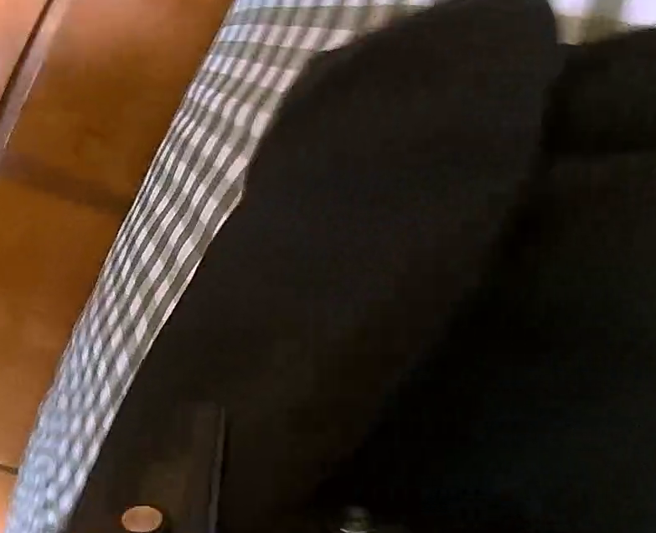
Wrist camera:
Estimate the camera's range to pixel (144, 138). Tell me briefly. 45.4 cm or so.
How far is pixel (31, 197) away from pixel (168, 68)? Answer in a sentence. The distance is about 17.8 cm.
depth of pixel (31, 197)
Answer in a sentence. The camera is 42.3 cm from pixel (31, 197).
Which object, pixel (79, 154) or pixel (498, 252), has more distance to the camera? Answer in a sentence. Pixel (79, 154) is deeper.
